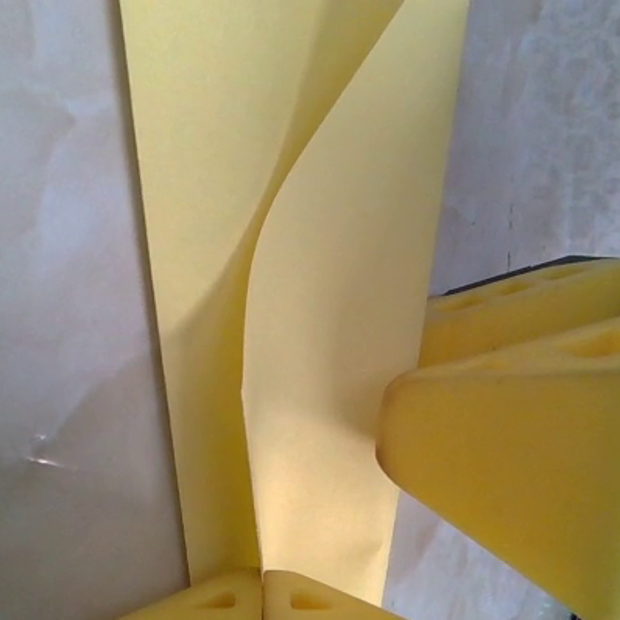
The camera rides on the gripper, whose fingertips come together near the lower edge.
Question: Teleop check — nudging the hand 1 centimeter forward, would it still be short of the yellow paper sheet seen at (234, 78)? Format: JSON
Answer: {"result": true}

Question: Figure out if the end effector must move up or down in its own image frame to point at the yellow paper sheet seen at (234, 78). Format: JSON
Answer: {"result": "up"}

